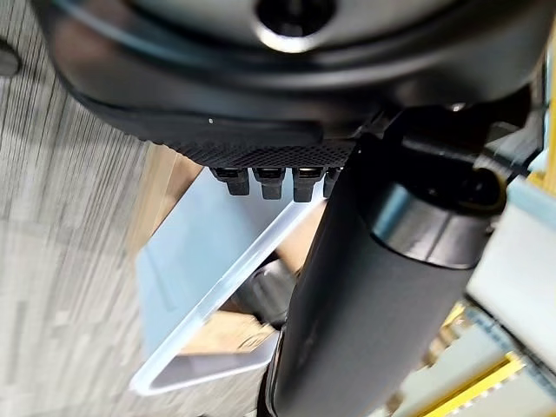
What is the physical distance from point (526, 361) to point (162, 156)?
2.07 metres

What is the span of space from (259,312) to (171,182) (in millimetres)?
344

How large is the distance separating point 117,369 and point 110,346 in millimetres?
217

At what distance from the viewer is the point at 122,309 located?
952mm

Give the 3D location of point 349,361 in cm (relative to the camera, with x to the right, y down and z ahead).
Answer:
(1.5, 3.6, 6.6)

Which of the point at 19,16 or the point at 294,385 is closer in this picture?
the point at 294,385

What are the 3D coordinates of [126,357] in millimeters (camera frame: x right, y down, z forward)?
(-722, 608, 1145)

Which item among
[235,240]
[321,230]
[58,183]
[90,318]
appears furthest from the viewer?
[90,318]

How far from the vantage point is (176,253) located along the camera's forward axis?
0.52m

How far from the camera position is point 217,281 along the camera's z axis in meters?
0.40

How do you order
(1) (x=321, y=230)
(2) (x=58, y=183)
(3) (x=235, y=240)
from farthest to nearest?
(2) (x=58, y=183) → (3) (x=235, y=240) → (1) (x=321, y=230)

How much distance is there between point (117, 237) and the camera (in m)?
0.76

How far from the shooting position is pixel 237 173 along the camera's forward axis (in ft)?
0.44

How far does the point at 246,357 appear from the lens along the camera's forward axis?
0.69m

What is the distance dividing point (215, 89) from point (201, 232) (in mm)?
469

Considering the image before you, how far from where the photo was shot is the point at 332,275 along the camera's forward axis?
0.200ft

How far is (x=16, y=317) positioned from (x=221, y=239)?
2.646 ft

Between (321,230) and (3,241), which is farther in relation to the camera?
(3,241)

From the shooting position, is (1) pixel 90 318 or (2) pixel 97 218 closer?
(2) pixel 97 218

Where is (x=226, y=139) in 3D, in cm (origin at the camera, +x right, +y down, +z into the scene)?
(-1.4, -1.7, 5.6)

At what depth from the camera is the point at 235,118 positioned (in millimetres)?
49

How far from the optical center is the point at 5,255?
25.14 inches

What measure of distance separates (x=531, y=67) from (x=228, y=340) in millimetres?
656
